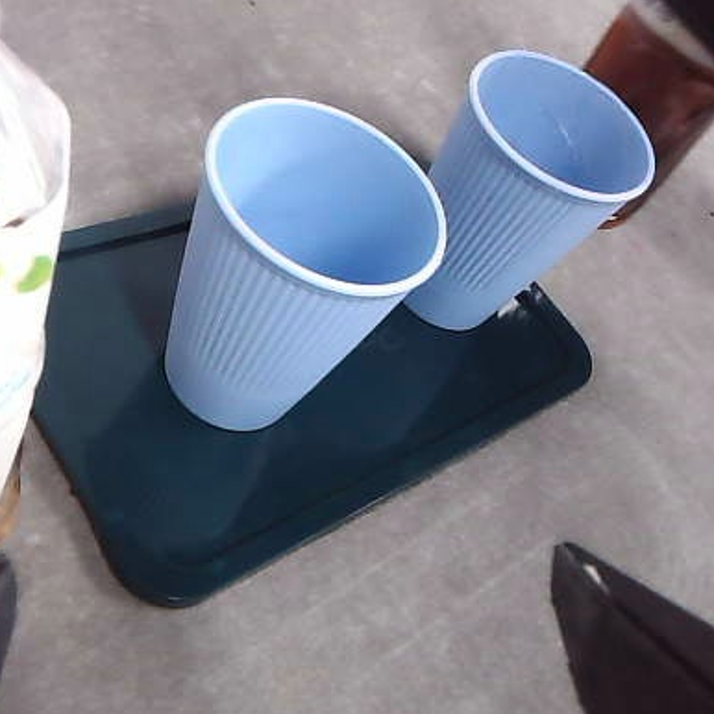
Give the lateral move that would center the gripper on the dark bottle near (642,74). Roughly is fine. 16 centimetres right
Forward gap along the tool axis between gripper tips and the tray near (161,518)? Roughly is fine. 16 centimetres
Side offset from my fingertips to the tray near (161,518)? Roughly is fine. 5 centimetres left
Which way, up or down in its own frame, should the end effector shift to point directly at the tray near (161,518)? down
